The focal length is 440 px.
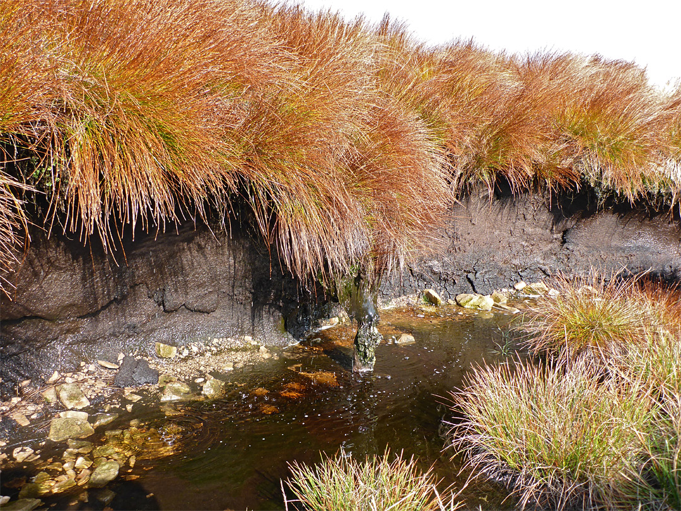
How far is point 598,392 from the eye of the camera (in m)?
2.61

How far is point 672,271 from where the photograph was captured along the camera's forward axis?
7.00m

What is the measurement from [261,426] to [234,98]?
2712 mm

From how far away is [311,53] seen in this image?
4805 millimetres

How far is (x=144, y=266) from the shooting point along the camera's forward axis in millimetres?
3838

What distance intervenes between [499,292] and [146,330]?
479 centimetres

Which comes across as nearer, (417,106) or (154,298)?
(154,298)

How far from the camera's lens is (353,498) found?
7.06 ft

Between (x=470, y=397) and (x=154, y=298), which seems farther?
(x=154, y=298)

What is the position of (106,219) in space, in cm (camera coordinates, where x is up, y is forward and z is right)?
(26, 320, -171)

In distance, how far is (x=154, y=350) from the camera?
3.96 m

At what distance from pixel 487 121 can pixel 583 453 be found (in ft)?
14.7

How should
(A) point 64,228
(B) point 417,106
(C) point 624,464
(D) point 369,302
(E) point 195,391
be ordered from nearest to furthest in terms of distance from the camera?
(C) point 624,464 → (A) point 64,228 → (E) point 195,391 → (D) point 369,302 → (B) point 417,106

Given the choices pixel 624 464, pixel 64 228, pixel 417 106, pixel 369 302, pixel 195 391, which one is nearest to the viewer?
pixel 624 464

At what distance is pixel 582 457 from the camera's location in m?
2.40

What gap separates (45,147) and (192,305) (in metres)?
1.86

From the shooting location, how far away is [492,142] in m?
5.69

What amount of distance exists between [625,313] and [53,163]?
4777 millimetres

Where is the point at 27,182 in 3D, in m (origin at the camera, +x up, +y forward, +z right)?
(0.49, 2.97, -2.12)

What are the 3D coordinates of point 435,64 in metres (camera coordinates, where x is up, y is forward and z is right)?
(2.92, 6.69, 1.45)

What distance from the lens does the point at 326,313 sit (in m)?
5.08

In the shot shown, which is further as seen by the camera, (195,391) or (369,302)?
(369,302)

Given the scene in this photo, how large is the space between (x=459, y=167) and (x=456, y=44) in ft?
12.9
